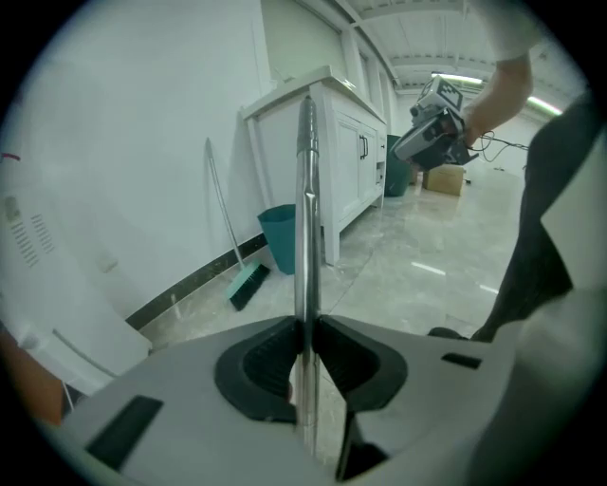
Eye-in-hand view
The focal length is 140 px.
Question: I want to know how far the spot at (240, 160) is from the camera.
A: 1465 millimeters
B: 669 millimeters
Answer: B: 669 millimeters

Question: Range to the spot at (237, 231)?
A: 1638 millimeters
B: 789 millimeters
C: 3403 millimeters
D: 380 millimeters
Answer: B: 789 millimeters

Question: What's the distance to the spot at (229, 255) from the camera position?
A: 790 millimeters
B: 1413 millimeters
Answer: A: 790 millimeters

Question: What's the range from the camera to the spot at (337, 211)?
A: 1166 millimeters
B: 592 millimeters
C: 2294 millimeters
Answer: B: 592 millimeters

